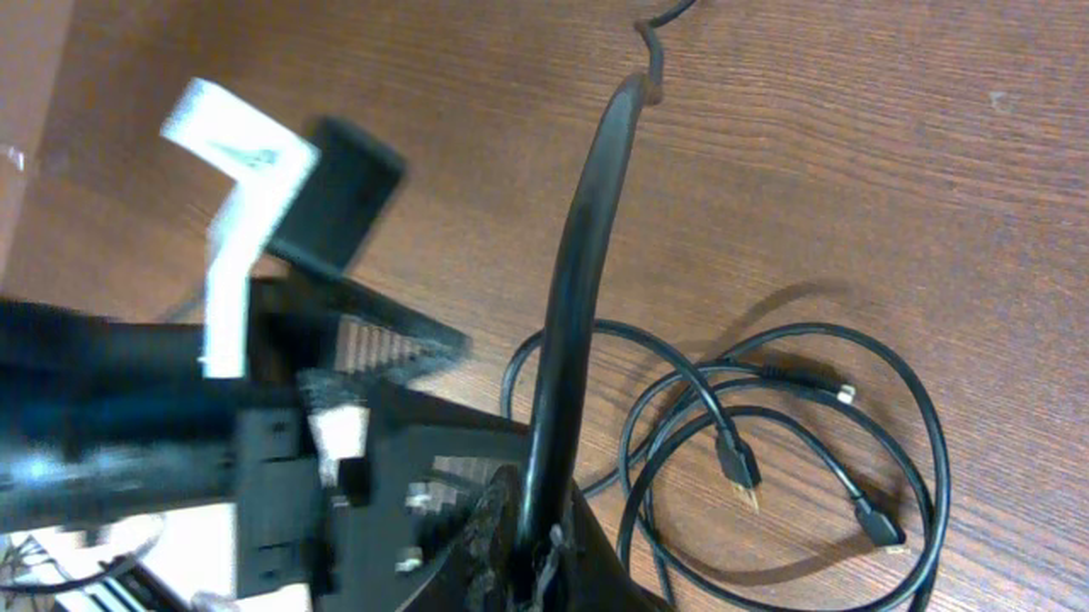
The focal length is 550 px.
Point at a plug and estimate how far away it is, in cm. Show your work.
Position in the image: (735, 451)
Edge pixels: (728, 433), (754, 510)
Size in pixels = sqrt((754 - 728)^2 + (510 - 433)^2) = 81 px
Real size: about 4.5 cm
Depth = focal length * real size / size in pixels = 550 * 4.5 / 81 = 30.6 cm
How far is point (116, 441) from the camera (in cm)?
13.9
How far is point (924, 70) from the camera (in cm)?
28.4
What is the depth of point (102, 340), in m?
0.15
